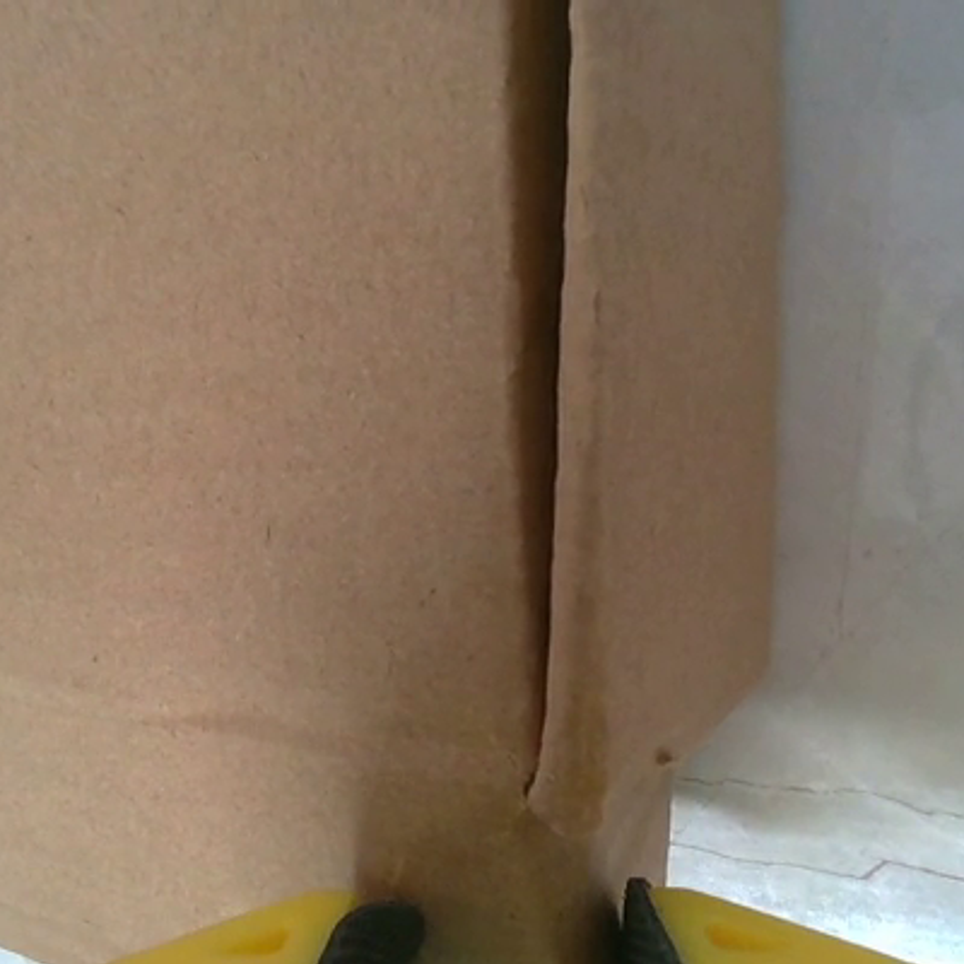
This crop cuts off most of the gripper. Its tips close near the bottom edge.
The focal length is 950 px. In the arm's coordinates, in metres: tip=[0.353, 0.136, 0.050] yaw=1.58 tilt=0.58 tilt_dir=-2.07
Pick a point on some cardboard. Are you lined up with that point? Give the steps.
Cardboard: pixel (247, 396)
Where the gripper would land: (495, 938)
Error right in the image ≈ -0.019 m
Error up in the image ≈ 0.053 m
Image right, in the arm's axes = (cos(yaw), sin(yaw)) = (cos(1.58), sin(1.58)) = (-0.009, 1.000)
Image up, in the arm's axes = (-sin(yaw), cos(yaw)) = (-1.000, -0.009)
Move = error right × image right + error up × image up = -0.019 × (-0.009, 1.000) + 0.053 × (-1.000, -0.009) = (-0.053, -0.019) m
Target = tip + move = (0.353, 0.136) + (-0.053, -0.019) = (0.300, 0.117) m
Distance to move = √((-0.053)² + (-0.019)²) = 0.056 m
Lined up (within 0.02 m)? 0.056 ≥ 0.02, so no
